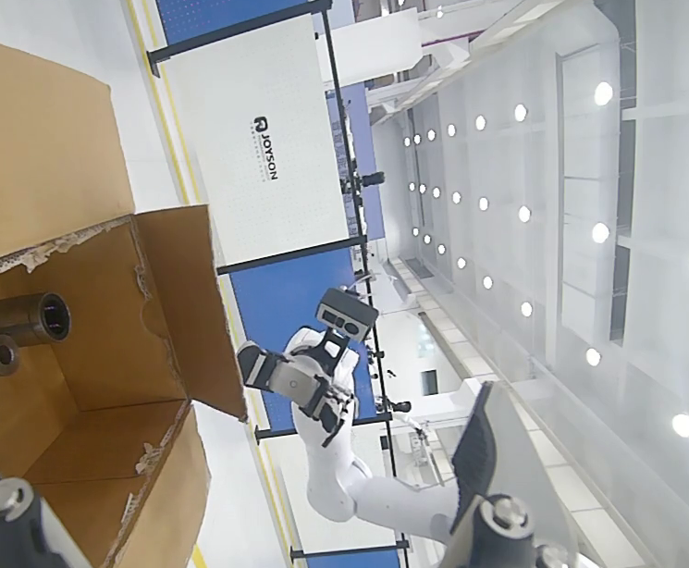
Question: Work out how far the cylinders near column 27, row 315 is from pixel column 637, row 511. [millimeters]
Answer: It's about 6971 mm.

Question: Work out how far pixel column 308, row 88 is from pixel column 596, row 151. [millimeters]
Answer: It's about 4487 mm.

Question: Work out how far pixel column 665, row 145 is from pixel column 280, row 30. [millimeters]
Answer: It's about 4329 mm.

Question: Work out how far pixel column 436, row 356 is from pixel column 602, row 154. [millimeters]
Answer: It's about 3559 mm.

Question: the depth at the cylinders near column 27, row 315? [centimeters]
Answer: Somewhere near 37.4 cm.

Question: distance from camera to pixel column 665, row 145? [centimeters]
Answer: Depth: 520.2 cm.

